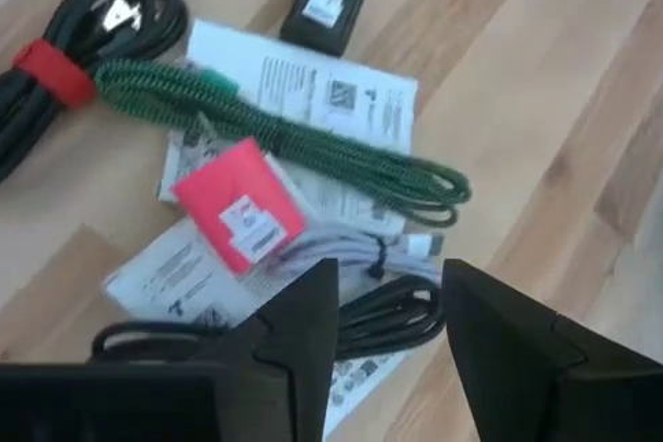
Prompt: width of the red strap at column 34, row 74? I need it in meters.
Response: Around 0.015 m, I'd say.

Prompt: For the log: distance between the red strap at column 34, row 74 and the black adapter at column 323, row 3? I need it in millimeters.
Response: Somewhere around 122 mm.

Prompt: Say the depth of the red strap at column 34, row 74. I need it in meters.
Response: About 0.167 m.

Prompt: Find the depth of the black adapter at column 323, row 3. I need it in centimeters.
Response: Looks like 20.4 cm.

